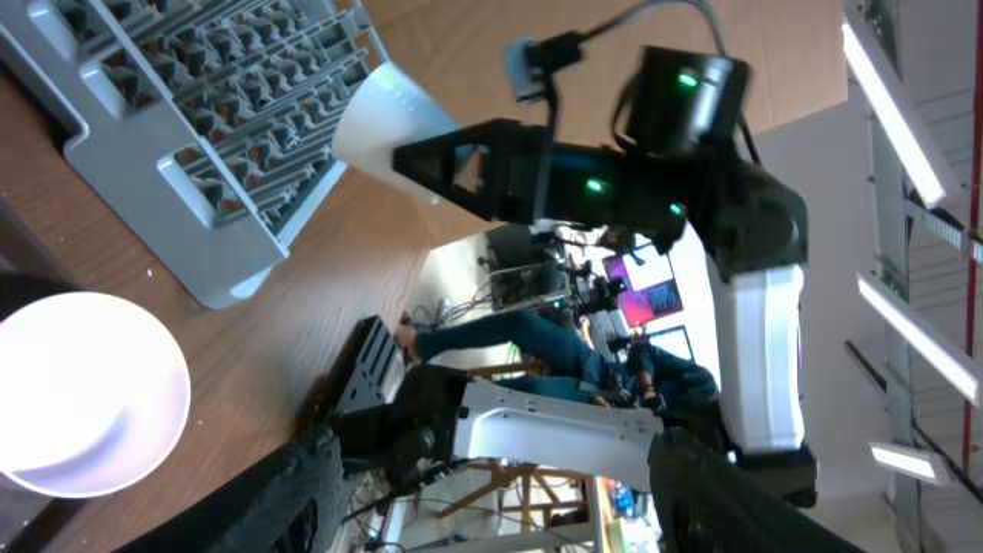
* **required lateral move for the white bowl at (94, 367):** left
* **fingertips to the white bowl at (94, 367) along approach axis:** 19.6 centimetres
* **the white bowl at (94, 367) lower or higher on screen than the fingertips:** higher
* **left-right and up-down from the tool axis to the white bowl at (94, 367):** left by 26.6 centimetres, then down by 12.5 centimetres
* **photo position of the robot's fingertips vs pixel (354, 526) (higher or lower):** higher
